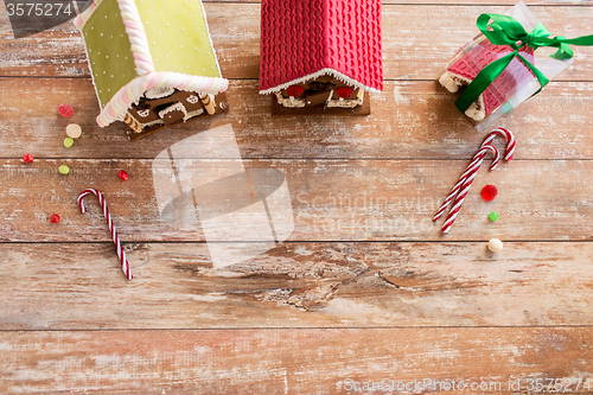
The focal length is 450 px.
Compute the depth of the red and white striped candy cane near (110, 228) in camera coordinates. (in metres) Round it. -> Approximately 0.56 metres.
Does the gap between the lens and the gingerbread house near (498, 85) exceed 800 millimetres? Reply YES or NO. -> NO.
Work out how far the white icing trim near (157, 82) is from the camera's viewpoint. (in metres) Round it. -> Approximately 0.44 metres.
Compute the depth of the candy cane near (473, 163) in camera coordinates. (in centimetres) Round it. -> Approximately 58 centimetres.
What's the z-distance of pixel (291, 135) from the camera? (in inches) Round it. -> Approximately 23 inches.
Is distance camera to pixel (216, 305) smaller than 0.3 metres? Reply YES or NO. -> NO.
